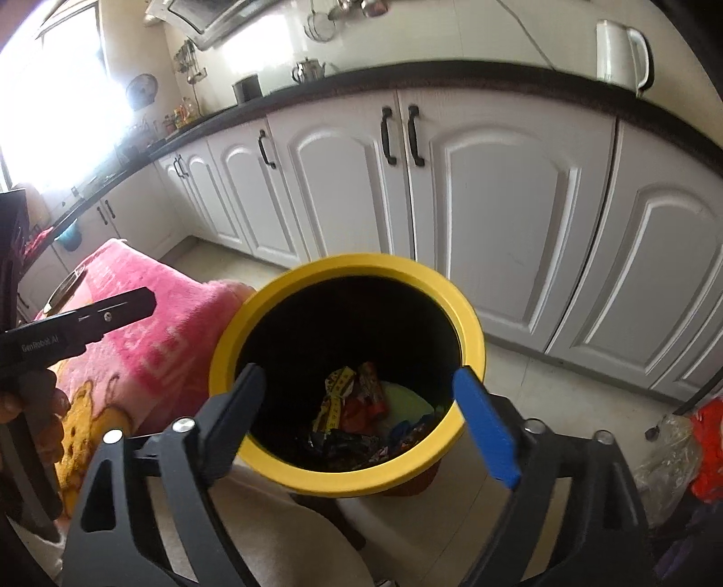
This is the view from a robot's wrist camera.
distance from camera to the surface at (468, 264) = 590mm.
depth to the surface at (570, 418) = 532mm.
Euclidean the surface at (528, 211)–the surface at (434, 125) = 230mm.
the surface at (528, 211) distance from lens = 423mm.
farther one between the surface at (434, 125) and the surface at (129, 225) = The surface at (129, 225).
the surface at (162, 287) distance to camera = 301mm.
